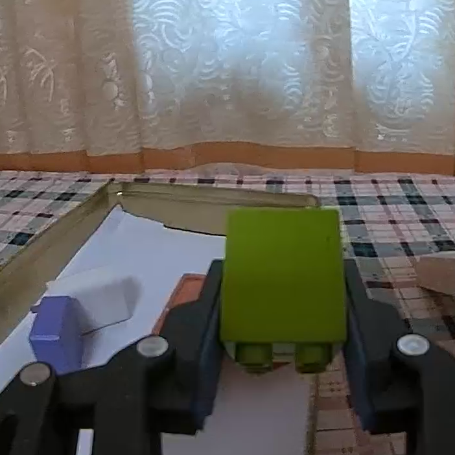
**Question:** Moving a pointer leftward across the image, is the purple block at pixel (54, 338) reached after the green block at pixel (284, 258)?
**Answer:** yes

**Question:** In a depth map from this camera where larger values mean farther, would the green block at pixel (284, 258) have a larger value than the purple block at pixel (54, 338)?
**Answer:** no

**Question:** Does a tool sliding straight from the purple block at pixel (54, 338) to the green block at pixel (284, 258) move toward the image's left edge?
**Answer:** no

